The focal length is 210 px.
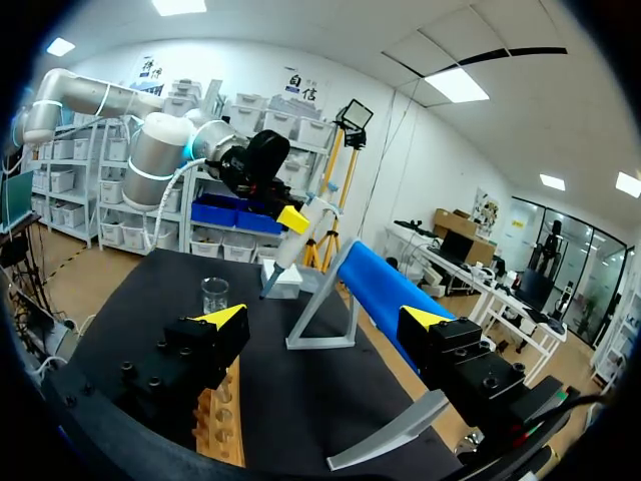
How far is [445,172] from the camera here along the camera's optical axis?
2937 millimetres

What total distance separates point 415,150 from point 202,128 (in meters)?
2.98

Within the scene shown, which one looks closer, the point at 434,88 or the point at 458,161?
the point at 434,88

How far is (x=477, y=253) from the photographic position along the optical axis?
2.54 metres

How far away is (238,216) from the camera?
1.68m

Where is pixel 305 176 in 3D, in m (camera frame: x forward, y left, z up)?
(2.203, 0.203, 0.620)

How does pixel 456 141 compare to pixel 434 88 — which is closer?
pixel 434 88

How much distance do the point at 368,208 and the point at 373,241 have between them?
478 millimetres

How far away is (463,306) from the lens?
8.239 feet

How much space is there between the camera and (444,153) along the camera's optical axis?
2827 millimetres

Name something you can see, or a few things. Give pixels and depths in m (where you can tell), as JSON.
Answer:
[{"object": "glass beaker", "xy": [215, 293]}, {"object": "pale box", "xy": [285, 287], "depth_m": 0.585}, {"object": "pipette", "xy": [292, 249], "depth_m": 0.304}]

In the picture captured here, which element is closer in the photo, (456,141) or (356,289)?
(356,289)

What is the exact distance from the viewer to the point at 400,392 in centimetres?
33.1

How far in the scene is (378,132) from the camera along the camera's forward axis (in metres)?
2.41

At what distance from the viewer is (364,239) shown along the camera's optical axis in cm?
284.4

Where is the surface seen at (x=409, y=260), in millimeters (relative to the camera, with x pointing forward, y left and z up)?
(3021, -1278, -382)

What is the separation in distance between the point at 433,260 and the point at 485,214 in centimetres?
312.9

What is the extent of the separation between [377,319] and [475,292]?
13.041 ft
